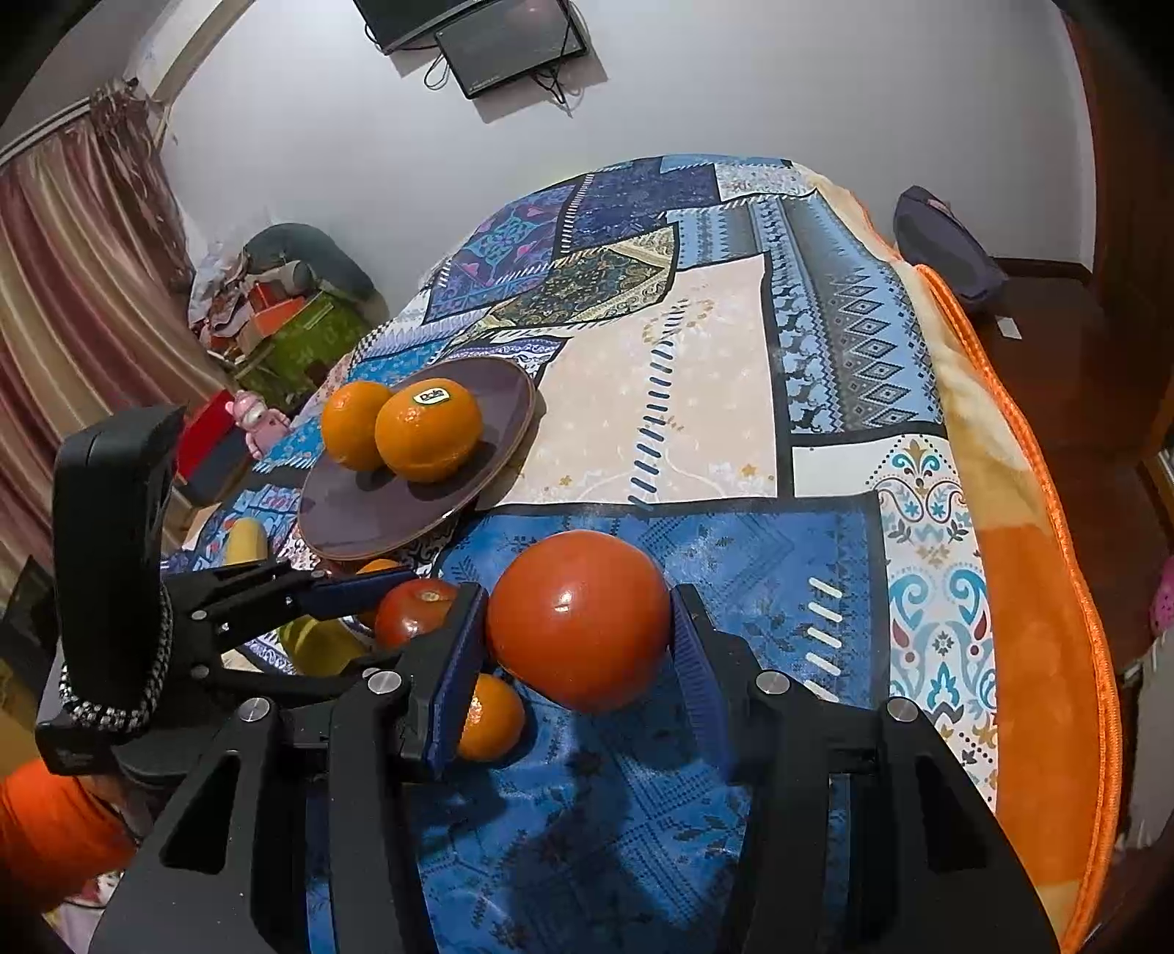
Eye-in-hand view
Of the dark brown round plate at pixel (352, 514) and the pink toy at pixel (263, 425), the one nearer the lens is the dark brown round plate.
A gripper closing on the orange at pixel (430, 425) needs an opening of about 6.5 cm.
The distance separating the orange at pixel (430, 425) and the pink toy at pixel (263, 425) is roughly 98.3 cm.
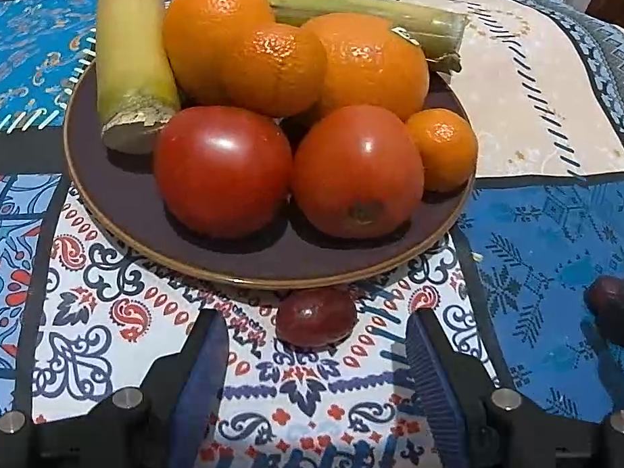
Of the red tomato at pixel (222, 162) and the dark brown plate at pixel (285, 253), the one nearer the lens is the red tomato.
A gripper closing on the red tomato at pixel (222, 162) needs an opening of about 4.5 cm.
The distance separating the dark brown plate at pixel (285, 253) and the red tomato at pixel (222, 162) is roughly 4.2 cm.
